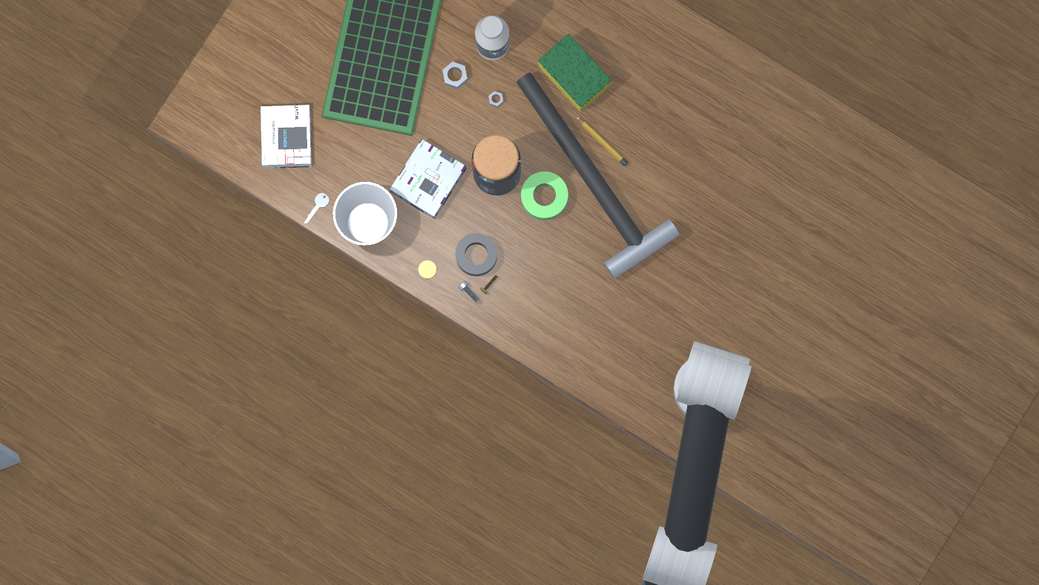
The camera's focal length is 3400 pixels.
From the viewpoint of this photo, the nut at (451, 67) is 4.79 m away.
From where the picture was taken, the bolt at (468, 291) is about 4.75 m away.
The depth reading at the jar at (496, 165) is 4.66 m.
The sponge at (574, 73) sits 4.77 m from the camera.
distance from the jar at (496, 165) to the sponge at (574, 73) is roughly 0.20 m
